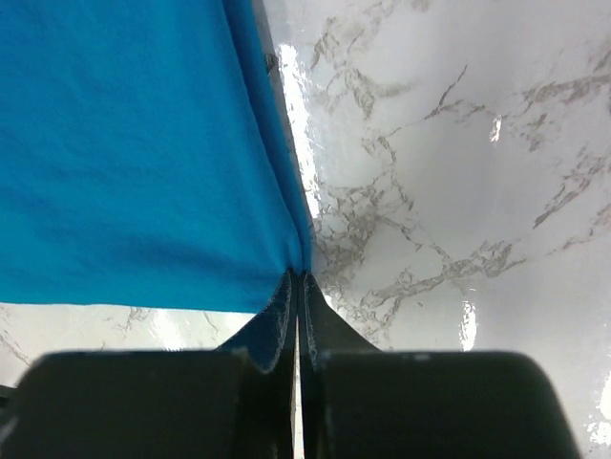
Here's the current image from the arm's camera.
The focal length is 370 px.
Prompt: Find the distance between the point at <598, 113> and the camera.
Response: approximately 9 cm

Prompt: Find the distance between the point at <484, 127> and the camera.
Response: approximately 10 cm

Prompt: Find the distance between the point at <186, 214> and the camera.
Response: approximately 15 cm

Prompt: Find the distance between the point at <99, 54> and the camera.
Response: approximately 13 cm

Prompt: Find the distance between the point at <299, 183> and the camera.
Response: approximately 13 cm

